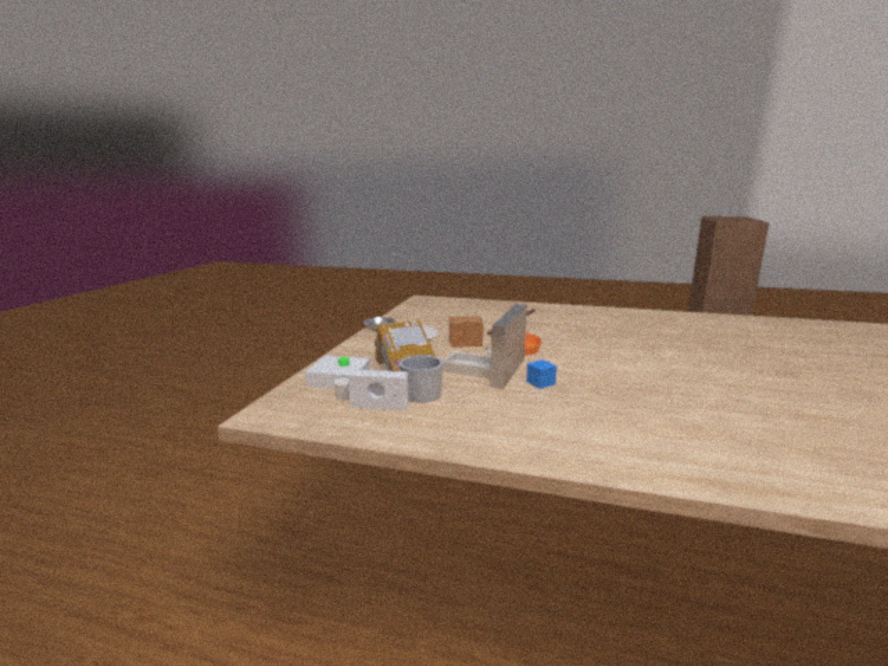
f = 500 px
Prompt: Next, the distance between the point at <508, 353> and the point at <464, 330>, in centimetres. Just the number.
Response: 24.0

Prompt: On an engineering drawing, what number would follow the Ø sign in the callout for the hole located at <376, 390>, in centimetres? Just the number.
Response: 3.2

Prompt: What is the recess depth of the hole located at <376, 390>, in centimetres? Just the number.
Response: 1.2

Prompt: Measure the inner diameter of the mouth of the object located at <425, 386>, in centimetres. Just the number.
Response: 7.3

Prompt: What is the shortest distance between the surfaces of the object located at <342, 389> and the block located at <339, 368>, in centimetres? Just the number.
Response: 1.3

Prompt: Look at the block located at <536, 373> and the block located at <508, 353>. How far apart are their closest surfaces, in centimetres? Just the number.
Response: 3.3

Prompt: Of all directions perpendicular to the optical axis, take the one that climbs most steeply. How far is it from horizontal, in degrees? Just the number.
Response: 72

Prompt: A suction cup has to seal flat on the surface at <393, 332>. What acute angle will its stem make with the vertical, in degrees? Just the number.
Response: 21

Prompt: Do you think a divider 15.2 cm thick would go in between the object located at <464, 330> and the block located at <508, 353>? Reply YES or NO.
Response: NO

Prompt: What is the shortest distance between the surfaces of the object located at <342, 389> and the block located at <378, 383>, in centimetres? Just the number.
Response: 1.7

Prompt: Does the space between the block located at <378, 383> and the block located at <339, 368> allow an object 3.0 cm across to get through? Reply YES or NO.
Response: YES

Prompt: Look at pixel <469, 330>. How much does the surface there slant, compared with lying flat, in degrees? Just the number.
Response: 90

